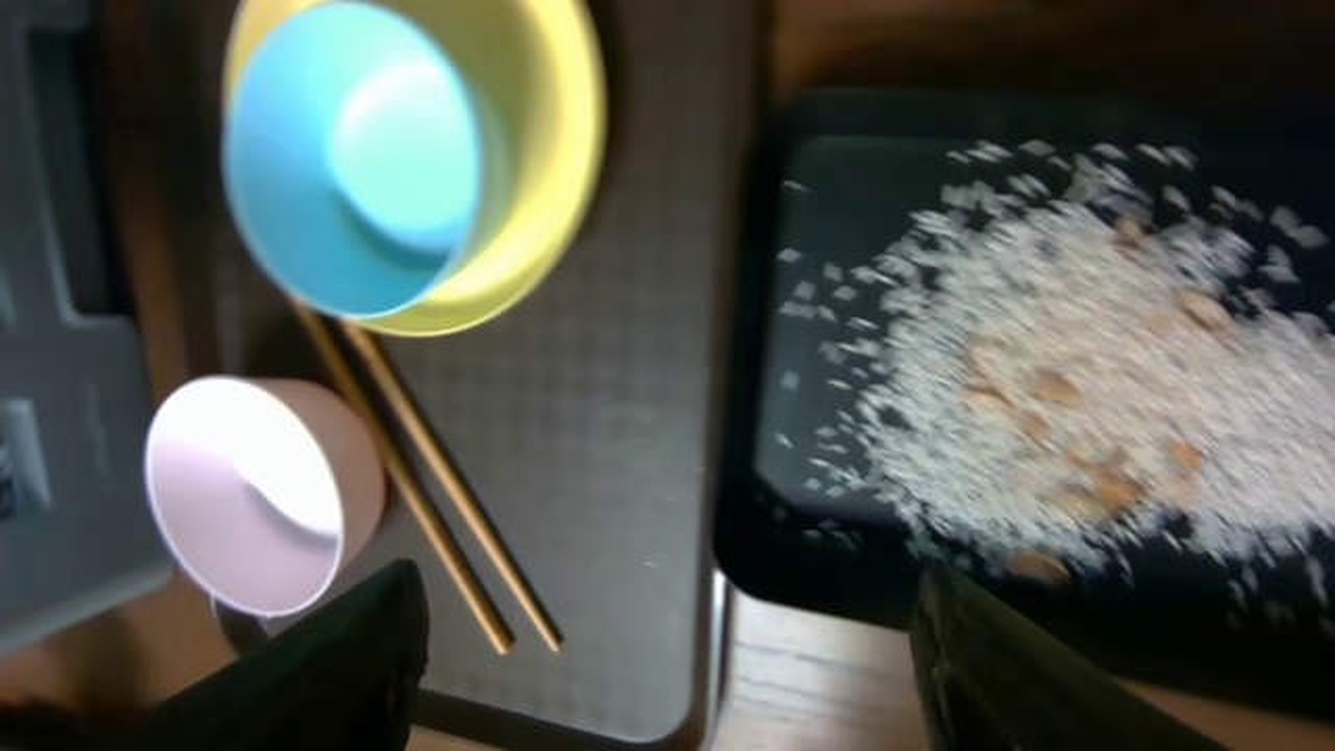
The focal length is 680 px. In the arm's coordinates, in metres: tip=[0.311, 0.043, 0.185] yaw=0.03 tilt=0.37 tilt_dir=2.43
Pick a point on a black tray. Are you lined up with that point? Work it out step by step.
Black tray: pixel (814, 553)
Where the gripper would land: (794, 378)
Offset right in the picture ≈ 0.012 m
Offset up in the picture ≈ -0.074 m
Picture right, in the arm's axes = (cos(yaw), sin(yaw)) = (cos(0.03), sin(0.03)) = (1.000, 0.030)
Picture up, in the arm's axes = (-sin(yaw), cos(yaw)) = (-0.030, 1.000)
Move = offset right * picture right + offset up * picture up = 0.012 * (1.000, 0.030) + (-0.074) * (-0.030, 1.000) = (0.014, -0.074) m
New position = tip + move = (0.311, 0.043) + (0.014, -0.074) = (0.325, -0.031) m
Distance to move = sqrt(0.014^2 + (-0.074)^2) = 0.075 m
Lined up (within 0.02 m)? 0.075 >= 0.02, so no
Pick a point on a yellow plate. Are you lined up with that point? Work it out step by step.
Yellow plate: pixel (522, 42)
Where the gripper would land: (794, 378)
Offset right in the picture ≈ -0.115 m
Offset up in the picture ≈ 0.136 m
Picture right, in the arm's axes = (cos(yaw), sin(yaw)) = (cos(0.03), sin(0.03)) = (1.000, 0.030)
Picture up, in the arm's axes = (-sin(yaw), cos(yaw)) = (-0.030, 1.000)
Move = offset right * picture right + offset up * picture up = -0.115 * (1.000, 0.030) + 0.136 * (-0.030, 1.000) = (-0.119, 0.133) m
New position = tip + move = (0.311, 0.043) + (-0.119, 0.133) = (0.192, 0.176) m
Distance to move = sqrt((-0.119)^2 + 0.133^2) = 0.178 m
Lined up (within 0.02 m)? 0.178 >= 0.02, so no
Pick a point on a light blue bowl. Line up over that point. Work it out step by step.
Light blue bowl: pixel (355, 170)
Where the gripper would land: (794, 378)
Offset right in the picture ≈ -0.204 m
Offset up in the picture ≈ 0.087 m
Picture right, in the arm's axes = (cos(yaw), sin(yaw)) = (cos(0.03), sin(0.03)) = (1.000, 0.030)
Picture up, in the arm's axes = (-sin(yaw), cos(yaw)) = (-0.030, 1.000)
Move = offset right * picture right + offset up * picture up = -0.204 * (1.000, 0.030) + 0.087 * (-0.030, 1.000) = (-0.207, 0.081) m
New position = tip + move = (0.311, 0.043) + (-0.207, 0.081) = (0.104, 0.124) m
Distance to move = sqrt((-0.207)^2 + 0.081^2) = 0.222 m
Already lined up (within 0.02 m)? 0.222 >= 0.02, so no
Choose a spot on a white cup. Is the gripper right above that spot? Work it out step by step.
White cup: pixel (261, 462)
Where the gripper would land: (794, 378)
Offset right in the picture ≈ -0.282 m
Offset up in the picture ≈ -0.064 m
Picture right, in the arm's axes = (cos(yaw), sin(yaw)) = (cos(0.03), sin(0.03)) = (1.000, 0.030)
Picture up, in the arm's axes = (-sin(yaw), cos(yaw)) = (-0.030, 1.000)
Move = offset right * picture right + offset up * picture up = -0.282 * (1.000, 0.030) + (-0.064) * (-0.030, 1.000) = (-0.280, -0.072) m
New position = tip + move = (0.311, 0.043) + (-0.280, -0.072) = (0.031, -0.029) m
Distance to move = sqrt((-0.280)^2 + (-0.072)^2) = 0.289 m
Lined up (within 0.02 m)? 0.289 >= 0.02, so no
